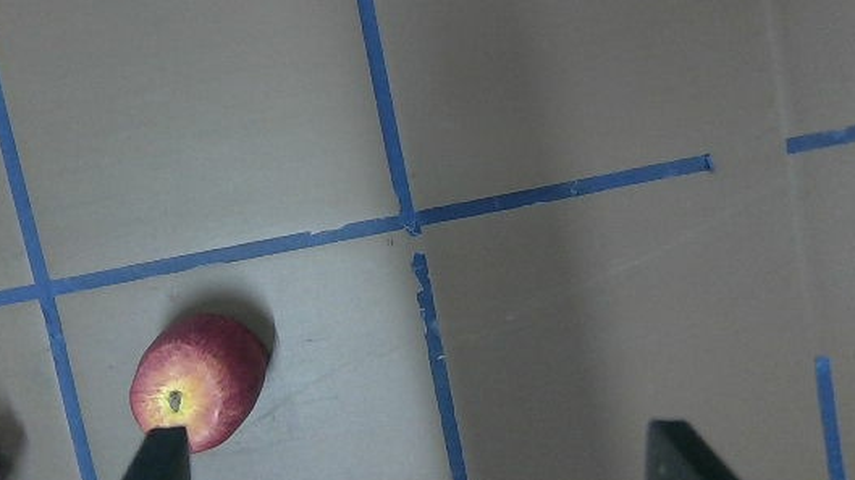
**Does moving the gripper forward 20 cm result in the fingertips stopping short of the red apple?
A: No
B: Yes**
B

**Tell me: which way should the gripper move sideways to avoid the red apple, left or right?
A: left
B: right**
B

